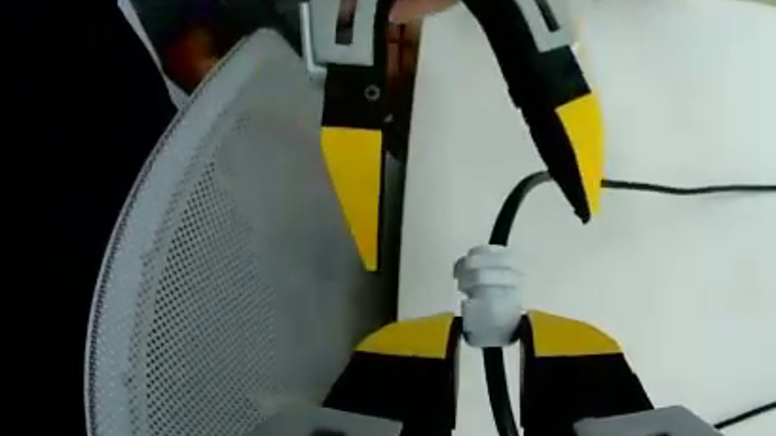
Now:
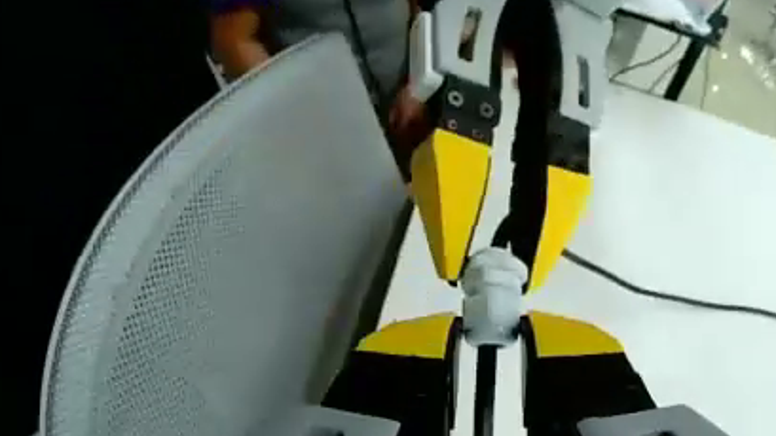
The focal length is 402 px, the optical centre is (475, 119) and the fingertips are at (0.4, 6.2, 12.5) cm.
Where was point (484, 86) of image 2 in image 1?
[368, 66]
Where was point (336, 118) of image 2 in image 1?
[293, 110]
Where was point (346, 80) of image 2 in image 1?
[290, 70]
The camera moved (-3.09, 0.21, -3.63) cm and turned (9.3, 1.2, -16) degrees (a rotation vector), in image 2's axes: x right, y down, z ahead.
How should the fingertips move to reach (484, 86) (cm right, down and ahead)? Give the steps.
Same point in image 1: (368, 66)
Lens distortion: small
Corrected for the turn = (368, 66) rotated by (-9.3, -1.2, 16) degrees = (370, 102)
Parallax in x = 370 - 484 = -114 px
Pixels from centre = 370 - 475 = -105 px
Depth = (focal length * move right - pixels from centre * move ahead) / parallax = (402 * (-3.09) - (-105) * (-3.63)) / (-114) = (-1242.18 - 381.15) / (-114) = -1623.33 / (-114) = 14.2 cm
Right of the camera = (x - centre x) * depth / focal length = (484 - 475) * 14.2 / 402 = 0.3 cm
Down from the camera = (y - centre y) * depth / focal length = (86 - 119) * 14.2 / 402 = -1.2 cm
From the fingertips = (right, down, depth) - fingertips = (0.3, -1.2, 14.2) - (0.4, 6.2, 12.5) = (-0.1, -7.4, 1.7) cm
If I closed now, would that point be between the fingertips? no
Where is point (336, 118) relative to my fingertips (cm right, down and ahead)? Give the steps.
Same point in image 1: (293, 110)
Lens distortion: too large to triangulate
Depth ~ 31.5 cm
Right of the camera ~ -11.3 cm
Down from the camera ~ -0.1 cm
From the fingertips = (right, down, depth) - fingertips = (-11.3, -0.1, 31.5) - (0.4, 6.2, 12.5) = (-11.7, -6.3, 19.0) cm
If I closed now, would that point be between the fingertips? no
